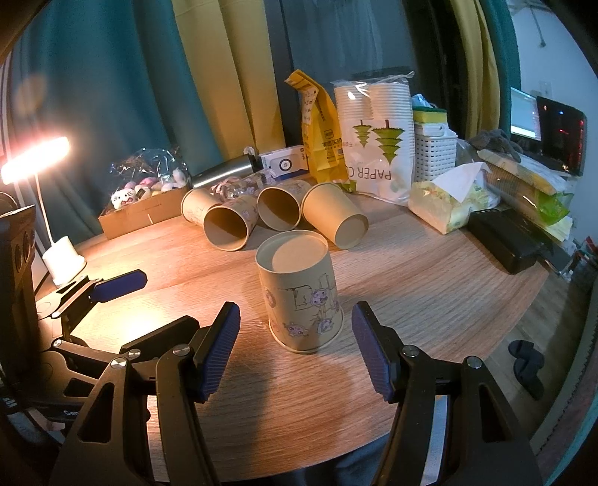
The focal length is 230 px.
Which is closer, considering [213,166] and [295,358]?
[295,358]

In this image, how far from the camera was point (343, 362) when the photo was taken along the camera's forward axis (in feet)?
0.548

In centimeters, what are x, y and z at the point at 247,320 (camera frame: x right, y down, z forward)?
(-4.8, 7.7, 22.0)

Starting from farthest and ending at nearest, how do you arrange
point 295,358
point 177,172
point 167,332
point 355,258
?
point 177,172, point 355,258, point 295,358, point 167,332

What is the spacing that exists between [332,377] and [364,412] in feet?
0.129

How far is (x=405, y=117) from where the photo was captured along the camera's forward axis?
0.299 metres

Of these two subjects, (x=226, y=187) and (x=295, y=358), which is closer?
(x=295, y=358)

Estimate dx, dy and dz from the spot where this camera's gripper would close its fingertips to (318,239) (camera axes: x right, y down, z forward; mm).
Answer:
(17, -40, 50)

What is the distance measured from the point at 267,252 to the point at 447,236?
257 mm

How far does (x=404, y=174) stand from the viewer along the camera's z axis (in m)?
0.345

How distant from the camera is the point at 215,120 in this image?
461 mm

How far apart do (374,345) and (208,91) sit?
55.2 cm

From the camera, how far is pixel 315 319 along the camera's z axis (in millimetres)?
166

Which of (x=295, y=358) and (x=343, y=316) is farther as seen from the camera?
(x=343, y=316)

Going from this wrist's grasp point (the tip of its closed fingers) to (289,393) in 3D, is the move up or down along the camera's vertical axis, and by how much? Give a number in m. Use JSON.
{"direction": "down", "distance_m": 0.079}

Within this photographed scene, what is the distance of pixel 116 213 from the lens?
1.370 ft

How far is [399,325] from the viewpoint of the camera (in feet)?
0.608

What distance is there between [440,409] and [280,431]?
12.0 centimetres

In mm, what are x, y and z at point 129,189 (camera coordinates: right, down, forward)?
(-389, -128, 423)

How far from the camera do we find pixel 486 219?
0.237m

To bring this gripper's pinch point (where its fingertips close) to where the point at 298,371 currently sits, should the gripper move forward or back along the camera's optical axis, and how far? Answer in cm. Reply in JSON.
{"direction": "forward", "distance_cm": 3.8}

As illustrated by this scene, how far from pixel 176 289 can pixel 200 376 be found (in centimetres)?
24.2

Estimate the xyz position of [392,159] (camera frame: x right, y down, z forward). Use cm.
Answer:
(15.9, -14.0, 33.8)

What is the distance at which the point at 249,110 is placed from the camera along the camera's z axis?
48.1cm

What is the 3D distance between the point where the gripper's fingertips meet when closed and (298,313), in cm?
3.4

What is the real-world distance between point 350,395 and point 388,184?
0.334 metres

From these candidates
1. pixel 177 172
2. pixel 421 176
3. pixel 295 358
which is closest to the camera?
pixel 295 358
